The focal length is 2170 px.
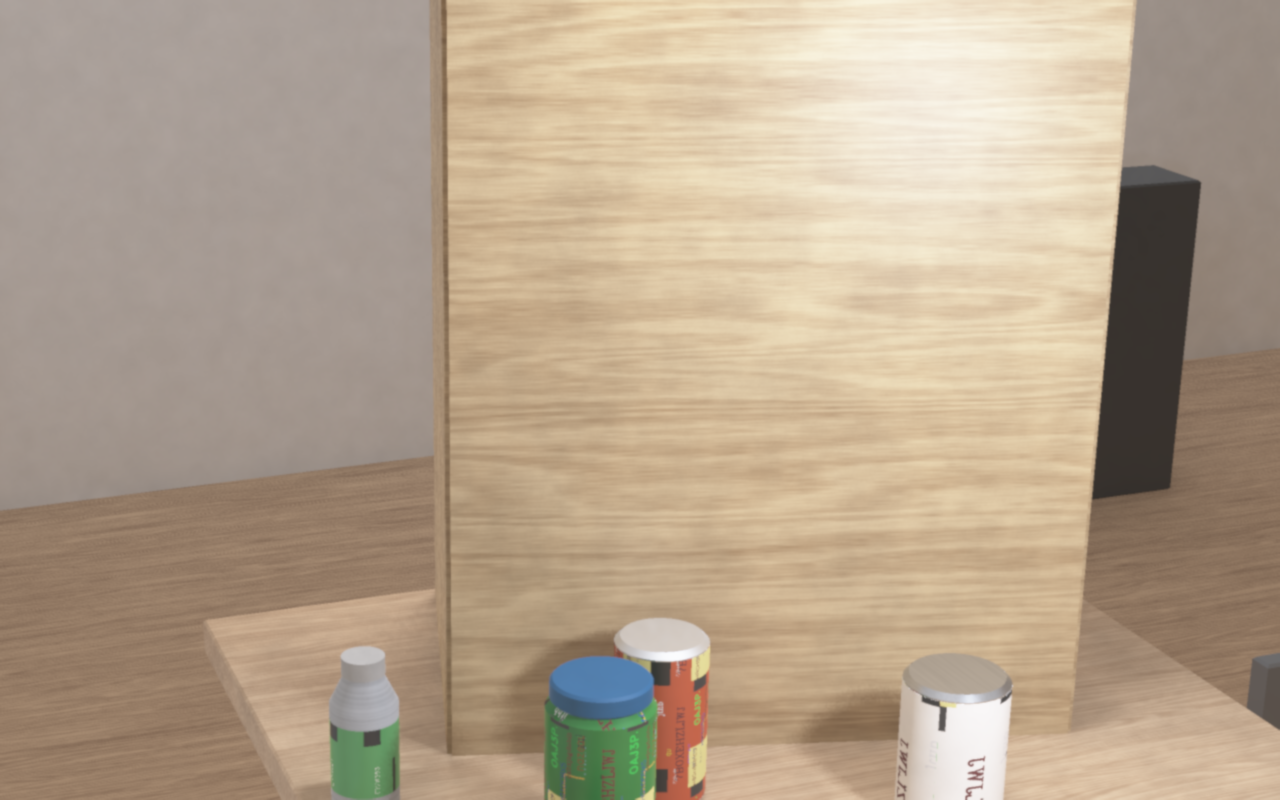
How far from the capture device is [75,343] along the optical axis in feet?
12.93

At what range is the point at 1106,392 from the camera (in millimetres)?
4076

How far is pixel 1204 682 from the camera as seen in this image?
172.2 centimetres

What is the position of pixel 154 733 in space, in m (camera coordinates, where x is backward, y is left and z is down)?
(-3.142, 0.703, 0.483)

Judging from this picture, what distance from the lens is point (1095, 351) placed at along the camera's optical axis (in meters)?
1.54

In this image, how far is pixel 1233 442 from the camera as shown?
4.48 meters

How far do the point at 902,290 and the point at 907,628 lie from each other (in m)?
0.26

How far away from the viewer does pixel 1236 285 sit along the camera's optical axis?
5039 mm

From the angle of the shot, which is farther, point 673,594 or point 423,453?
point 423,453

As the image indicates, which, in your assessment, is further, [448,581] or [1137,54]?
[1137,54]

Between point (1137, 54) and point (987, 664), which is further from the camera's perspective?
point (1137, 54)

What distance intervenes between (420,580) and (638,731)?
7.682 ft

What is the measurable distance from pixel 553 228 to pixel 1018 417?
0.36 meters

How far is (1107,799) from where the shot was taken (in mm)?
1535

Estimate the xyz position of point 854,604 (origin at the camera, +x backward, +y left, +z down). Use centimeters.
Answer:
(-157.8, -15.6, 14.9)

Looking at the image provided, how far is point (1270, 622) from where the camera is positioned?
3604 millimetres

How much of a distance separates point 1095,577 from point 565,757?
8.284ft
